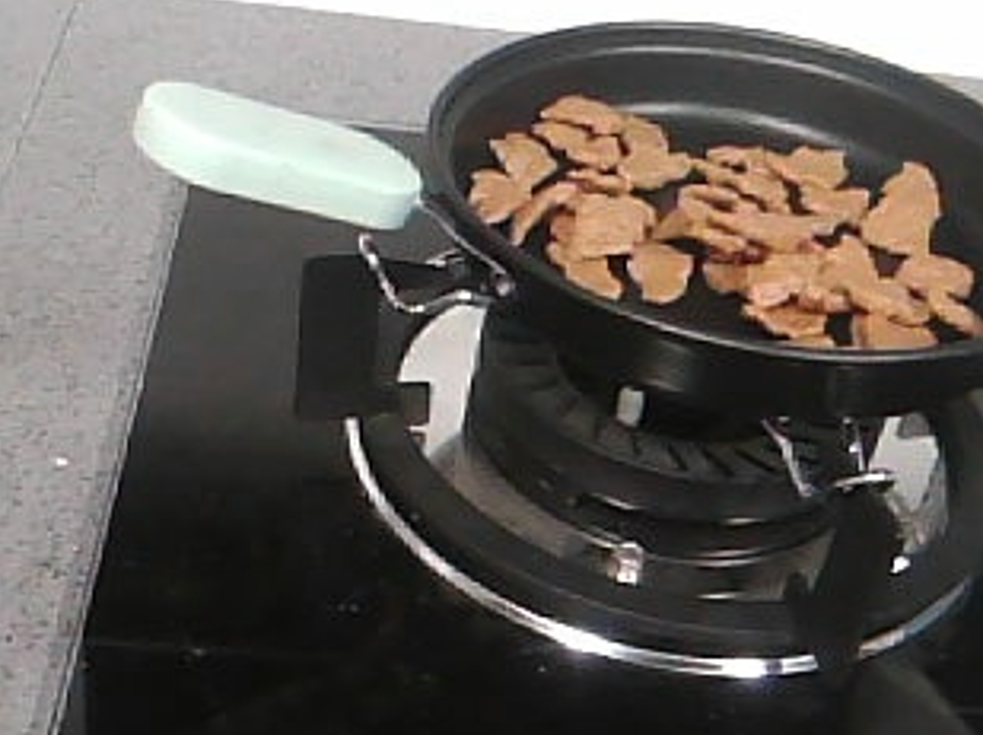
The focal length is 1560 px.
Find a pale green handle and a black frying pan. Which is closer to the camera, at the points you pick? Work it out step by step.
Pale green handle: pixel (246, 147), depth ≈ 31.2 cm
Black frying pan: pixel (717, 84), depth ≈ 45.3 cm
Compare the depths: 31.2 < 45.3
Answer: pale green handle
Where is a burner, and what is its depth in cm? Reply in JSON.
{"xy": [628, 526], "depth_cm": 38.4}
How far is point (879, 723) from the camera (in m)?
0.105
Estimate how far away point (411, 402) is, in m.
0.411
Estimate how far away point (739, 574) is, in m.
0.382
